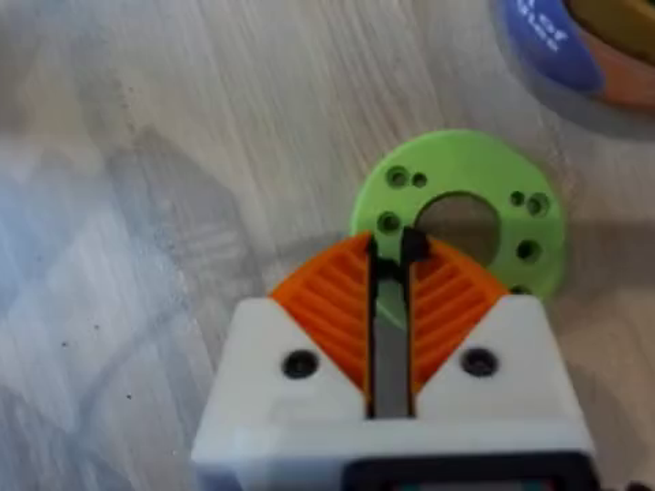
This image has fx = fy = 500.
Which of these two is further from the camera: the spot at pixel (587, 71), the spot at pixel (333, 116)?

The spot at pixel (333, 116)

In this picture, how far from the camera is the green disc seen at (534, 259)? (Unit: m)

~0.202 meters

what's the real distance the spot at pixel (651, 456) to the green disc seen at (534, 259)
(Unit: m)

~0.107 meters

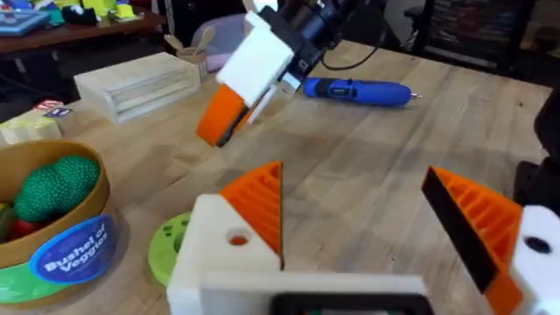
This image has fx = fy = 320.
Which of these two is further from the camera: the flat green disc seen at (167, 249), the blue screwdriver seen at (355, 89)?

The blue screwdriver

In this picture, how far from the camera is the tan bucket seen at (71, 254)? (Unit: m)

~0.260 meters

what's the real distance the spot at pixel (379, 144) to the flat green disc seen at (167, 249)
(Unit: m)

~0.361 meters

